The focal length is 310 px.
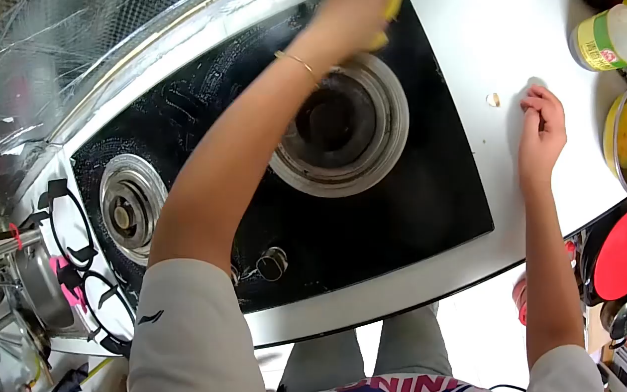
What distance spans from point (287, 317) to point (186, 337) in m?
0.327

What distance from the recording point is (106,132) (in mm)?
489

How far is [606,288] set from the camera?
534 millimetres

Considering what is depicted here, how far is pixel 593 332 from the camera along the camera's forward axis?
1095 millimetres

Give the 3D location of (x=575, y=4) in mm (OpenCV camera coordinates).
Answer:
(420, -314, 288)

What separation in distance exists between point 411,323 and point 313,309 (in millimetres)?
345

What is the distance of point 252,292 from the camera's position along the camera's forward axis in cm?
49.2

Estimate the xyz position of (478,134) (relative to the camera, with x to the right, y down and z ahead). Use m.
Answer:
(0.226, -0.084, 0.375)

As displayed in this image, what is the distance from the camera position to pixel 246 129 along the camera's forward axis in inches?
9.54

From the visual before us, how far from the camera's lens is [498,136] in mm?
370

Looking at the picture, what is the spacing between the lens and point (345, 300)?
1.508ft

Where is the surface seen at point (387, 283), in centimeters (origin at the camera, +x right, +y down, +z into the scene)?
(10.8, 13.5, 44.3)

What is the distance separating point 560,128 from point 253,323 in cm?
56.5

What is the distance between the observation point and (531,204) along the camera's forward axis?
1.092ft

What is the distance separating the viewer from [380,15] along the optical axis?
316mm
